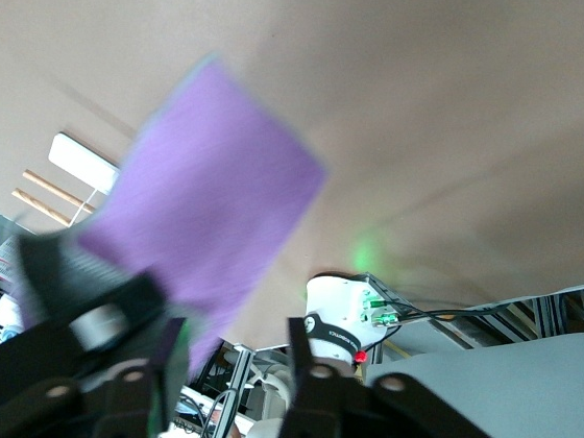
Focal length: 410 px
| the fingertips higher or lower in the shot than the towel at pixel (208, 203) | lower |
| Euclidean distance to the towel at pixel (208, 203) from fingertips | 10.5 cm |
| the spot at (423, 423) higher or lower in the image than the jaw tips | lower |
